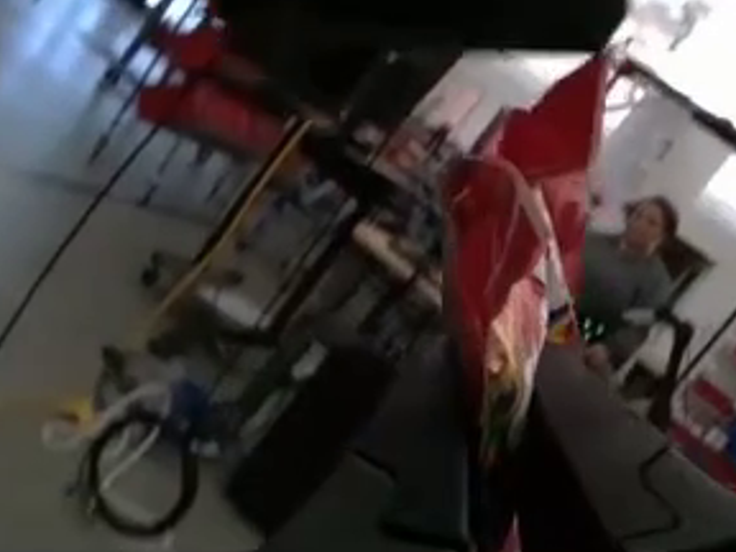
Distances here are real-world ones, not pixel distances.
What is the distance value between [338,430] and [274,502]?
28.1cm

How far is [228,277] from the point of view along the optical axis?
3830mm

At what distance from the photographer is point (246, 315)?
3.495 m

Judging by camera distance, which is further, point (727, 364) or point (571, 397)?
point (727, 364)

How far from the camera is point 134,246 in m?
3.712

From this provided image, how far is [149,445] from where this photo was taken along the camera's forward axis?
2.402 m

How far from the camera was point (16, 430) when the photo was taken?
2.124 m

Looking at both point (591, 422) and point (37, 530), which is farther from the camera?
point (37, 530)

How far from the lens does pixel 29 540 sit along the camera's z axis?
182.1cm

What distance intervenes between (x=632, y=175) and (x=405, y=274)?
2.003 meters

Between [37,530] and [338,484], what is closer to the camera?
[338,484]

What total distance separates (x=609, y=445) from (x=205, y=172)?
4.819 meters

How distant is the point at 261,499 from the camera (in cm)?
249.2

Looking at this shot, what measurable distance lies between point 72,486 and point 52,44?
3.208m

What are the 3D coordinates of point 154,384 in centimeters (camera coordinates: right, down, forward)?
(-65.9, 33.5, 260.2)

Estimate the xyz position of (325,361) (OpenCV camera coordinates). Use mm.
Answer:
(-130, 267, 2626)

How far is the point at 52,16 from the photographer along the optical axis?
4553mm

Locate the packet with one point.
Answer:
(502, 272)
